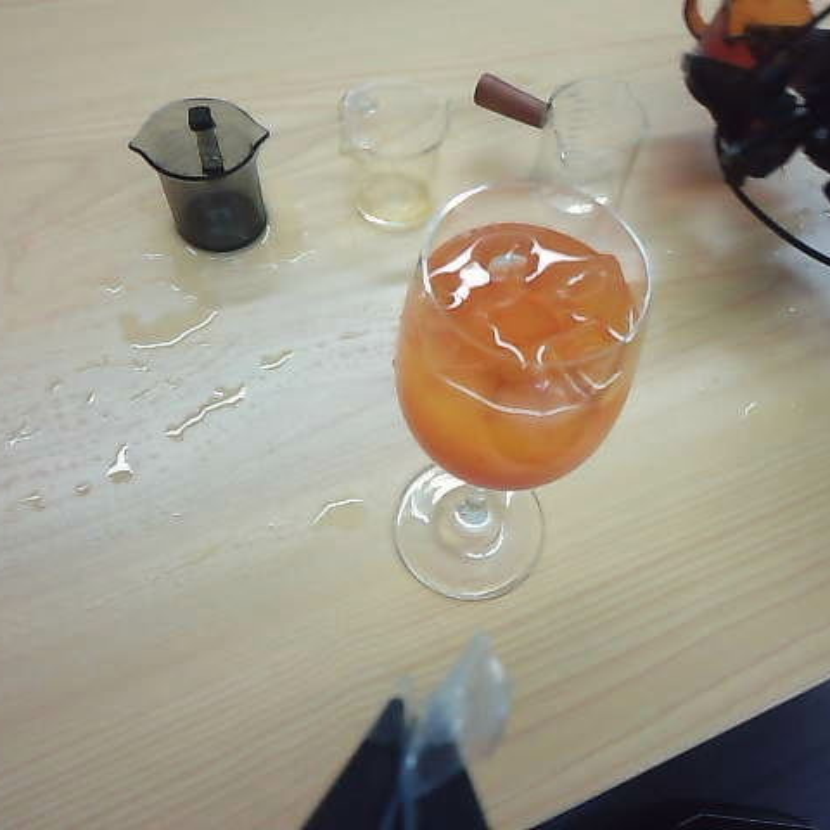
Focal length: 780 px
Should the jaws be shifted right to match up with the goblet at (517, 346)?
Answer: yes
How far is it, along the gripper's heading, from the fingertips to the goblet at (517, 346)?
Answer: 14.0cm
